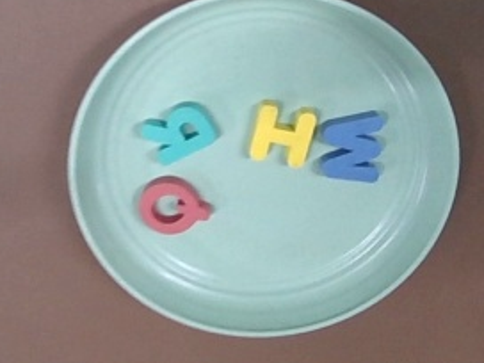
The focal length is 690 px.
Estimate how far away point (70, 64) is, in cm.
35.4
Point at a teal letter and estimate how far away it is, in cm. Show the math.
Position in the image: (178, 130)
Edges: (157, 143), (209, 116)
Apparent size = √((209 − 157)² + (143 − 116)²) = 59 px
Physical size ≈ 3.1 cm
Distance = focal length × physical size ÷ apparent size = 690 × 3.1 ÷ 59 = 36.3 cm
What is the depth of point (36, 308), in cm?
41.5
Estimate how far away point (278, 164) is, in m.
0.376
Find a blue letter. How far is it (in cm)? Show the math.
Position in the image: (353, 146)
Edges: (348, 181), (353, 113)
Apparent size = √((353 − 348)² + (181 − 113)²) = 68 px
Physical size ≈ 3.8 cm
Distance = focal length × physical size ÷ apparent size = 690 × 3.8 ÷ 68 = 38.6 cm
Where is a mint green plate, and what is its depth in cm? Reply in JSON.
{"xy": [266, 271], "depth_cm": 40.1}
